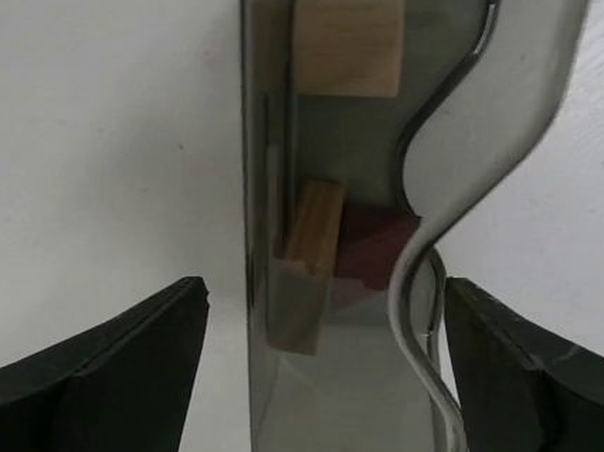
how far in front of the tool tip is the pale tan square block at pixel (349, 41), along the approach
Answer: approx. 5.5cm
Find a dark red-brown cube. Give the pixel, then the depth in cm.
Answer: (377, 247), 20.0cm
